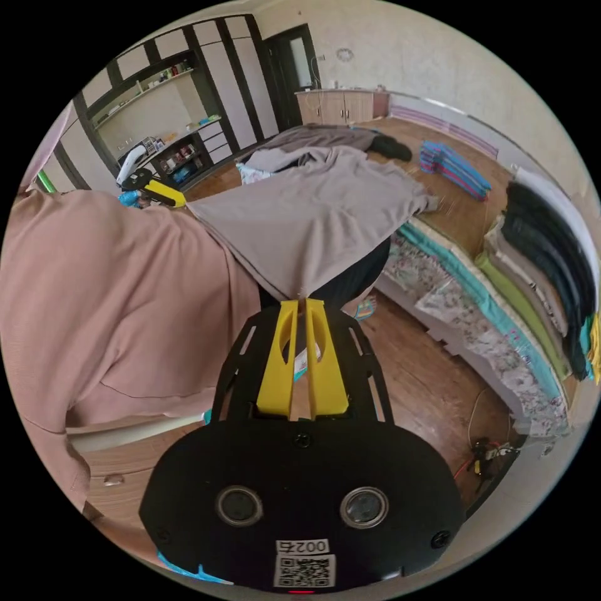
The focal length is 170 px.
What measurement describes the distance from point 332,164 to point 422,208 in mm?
372

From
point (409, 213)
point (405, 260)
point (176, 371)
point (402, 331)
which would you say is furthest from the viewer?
point (402, 331)

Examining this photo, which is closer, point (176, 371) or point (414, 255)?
point (176, 371)

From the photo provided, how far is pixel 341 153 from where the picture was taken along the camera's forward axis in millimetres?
569

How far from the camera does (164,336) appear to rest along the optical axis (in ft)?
0.534

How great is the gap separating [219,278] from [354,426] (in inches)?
9.56

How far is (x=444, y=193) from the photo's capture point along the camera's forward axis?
491 mm

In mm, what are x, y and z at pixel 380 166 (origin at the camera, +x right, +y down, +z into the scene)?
(291, -501, 500)

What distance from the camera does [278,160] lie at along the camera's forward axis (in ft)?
2.222

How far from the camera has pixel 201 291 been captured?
21.1cm

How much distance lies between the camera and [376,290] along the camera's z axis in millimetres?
986

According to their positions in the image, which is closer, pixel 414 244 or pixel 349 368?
pixel 349 368

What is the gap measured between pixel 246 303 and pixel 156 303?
12.4 cm

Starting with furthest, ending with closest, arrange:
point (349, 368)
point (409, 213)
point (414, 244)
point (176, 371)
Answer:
point (414, 244), point (409, 213), point (176, 371), point (349, 368)

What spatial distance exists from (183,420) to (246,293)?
303 mm

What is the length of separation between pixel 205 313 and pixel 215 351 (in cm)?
5.4

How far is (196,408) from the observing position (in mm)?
220

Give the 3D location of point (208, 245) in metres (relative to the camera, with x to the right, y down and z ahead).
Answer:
(-0.150, -0.089, 0.245)

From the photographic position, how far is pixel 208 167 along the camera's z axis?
234.4 cm

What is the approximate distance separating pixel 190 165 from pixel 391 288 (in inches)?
145.76

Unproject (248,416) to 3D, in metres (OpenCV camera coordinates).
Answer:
(-0.020, 0.042, 0.054)

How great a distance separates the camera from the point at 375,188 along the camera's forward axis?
45.8cm
